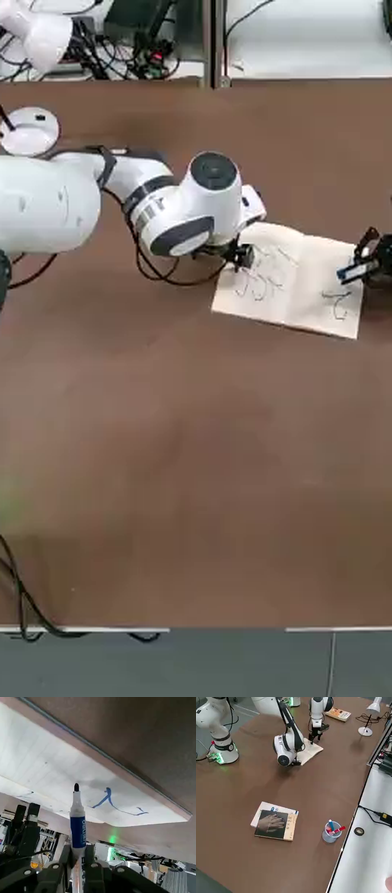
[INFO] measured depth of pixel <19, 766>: 5.8 inches
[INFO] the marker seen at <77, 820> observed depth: 5.2 inches
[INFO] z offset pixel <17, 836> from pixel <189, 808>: 5.6 inches
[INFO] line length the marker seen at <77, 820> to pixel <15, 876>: 2.3 inches
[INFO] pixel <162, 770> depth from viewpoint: 4.5 inches
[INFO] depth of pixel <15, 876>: 3.8 inches
